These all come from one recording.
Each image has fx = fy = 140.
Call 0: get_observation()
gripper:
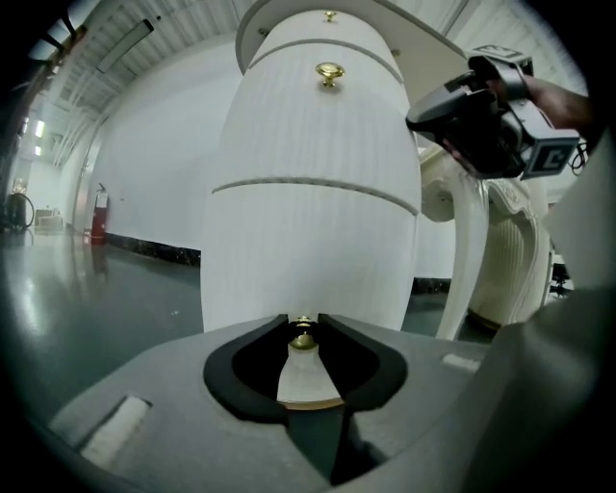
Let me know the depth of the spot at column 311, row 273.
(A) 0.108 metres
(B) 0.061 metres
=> A
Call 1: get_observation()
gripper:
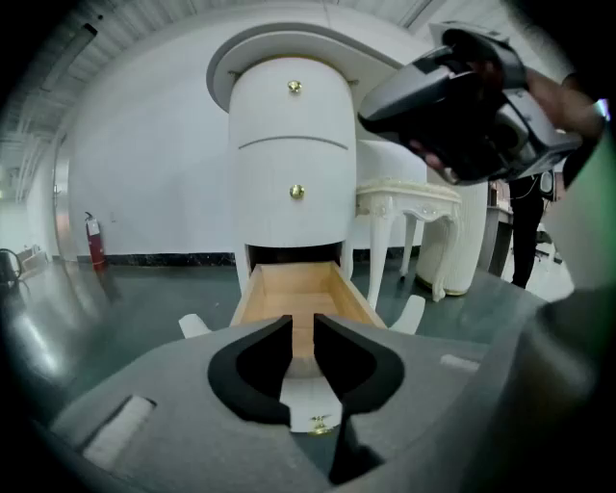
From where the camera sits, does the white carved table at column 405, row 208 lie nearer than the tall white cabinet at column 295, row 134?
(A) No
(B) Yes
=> A
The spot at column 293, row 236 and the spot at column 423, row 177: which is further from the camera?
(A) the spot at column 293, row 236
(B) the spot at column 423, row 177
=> B
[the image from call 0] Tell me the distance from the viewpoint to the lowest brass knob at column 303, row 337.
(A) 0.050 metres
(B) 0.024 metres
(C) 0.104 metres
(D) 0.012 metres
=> C
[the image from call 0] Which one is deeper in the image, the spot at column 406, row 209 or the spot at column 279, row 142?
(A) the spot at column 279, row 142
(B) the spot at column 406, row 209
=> B
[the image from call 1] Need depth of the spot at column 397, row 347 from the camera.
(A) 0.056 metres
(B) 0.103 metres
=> A
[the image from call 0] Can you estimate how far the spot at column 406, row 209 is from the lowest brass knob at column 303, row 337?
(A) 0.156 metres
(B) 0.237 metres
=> A
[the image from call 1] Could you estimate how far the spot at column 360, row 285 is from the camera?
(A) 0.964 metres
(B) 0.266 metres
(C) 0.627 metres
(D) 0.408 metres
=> C
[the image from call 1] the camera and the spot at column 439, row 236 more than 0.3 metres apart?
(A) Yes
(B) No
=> A
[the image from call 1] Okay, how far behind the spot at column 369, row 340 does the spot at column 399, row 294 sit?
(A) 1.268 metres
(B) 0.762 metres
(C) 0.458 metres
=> C
